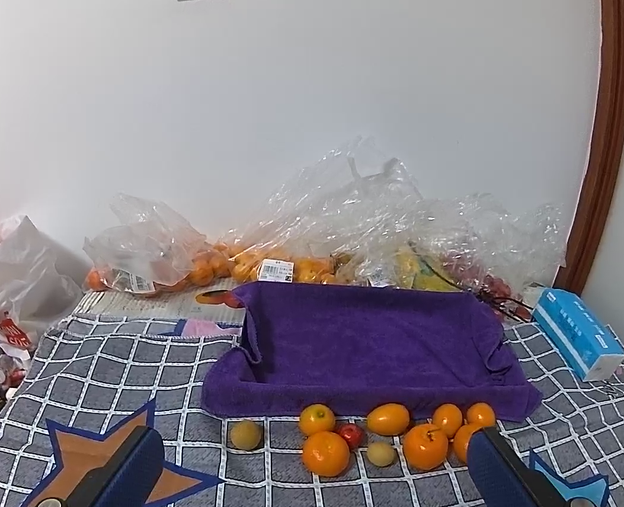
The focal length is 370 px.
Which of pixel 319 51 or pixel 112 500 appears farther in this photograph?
pixel 319 51

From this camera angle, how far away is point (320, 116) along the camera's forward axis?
0.571 meters

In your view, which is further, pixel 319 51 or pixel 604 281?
pixel 604 281

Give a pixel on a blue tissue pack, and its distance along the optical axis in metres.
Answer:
[581, 332], 0.405 metres

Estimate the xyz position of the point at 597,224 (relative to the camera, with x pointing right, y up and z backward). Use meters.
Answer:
(0.610, 0.099, -0.614)

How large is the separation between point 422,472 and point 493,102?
0.608 metres

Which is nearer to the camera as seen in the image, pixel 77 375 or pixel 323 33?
pixel 77 375

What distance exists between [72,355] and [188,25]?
51.8 cm

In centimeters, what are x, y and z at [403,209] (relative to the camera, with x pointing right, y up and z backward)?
(14.4, 7.2, -56.8)

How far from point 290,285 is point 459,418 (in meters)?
0.288

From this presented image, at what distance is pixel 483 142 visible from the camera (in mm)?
599

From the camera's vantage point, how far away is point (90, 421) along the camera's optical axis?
290mm

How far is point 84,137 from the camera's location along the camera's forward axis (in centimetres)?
53.6

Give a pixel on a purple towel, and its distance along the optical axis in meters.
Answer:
(371, 341), 0.449 meters

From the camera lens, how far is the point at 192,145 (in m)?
0.570

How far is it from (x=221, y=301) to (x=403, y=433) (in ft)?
1.039

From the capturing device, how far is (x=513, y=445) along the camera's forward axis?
293mm

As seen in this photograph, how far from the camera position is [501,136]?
594mm

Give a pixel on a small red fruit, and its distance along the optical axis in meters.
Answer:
[351, 434], 0.298 meters

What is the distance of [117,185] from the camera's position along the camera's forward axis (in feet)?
1.901
